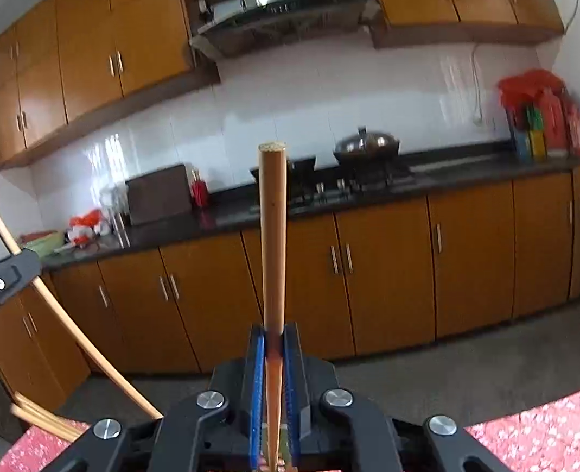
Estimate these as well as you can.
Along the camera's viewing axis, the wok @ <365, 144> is 138 cm out.
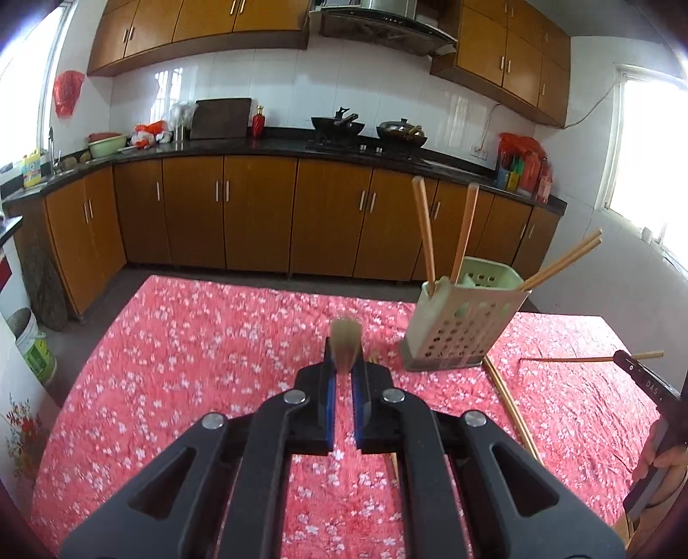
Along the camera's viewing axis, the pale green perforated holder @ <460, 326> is 28 cm out.
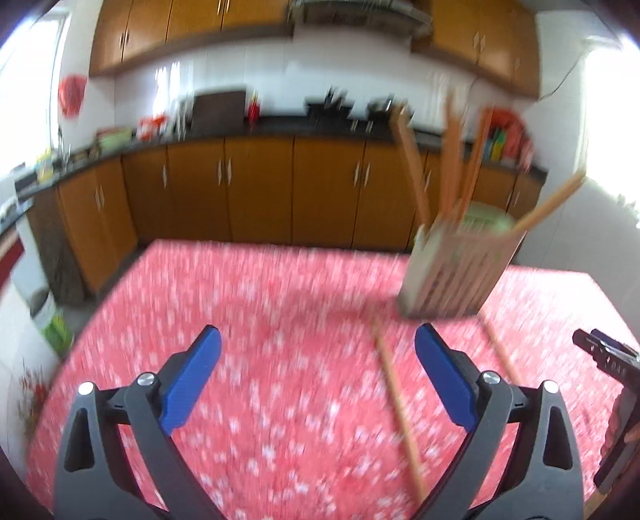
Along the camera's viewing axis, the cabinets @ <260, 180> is 127 cm out.
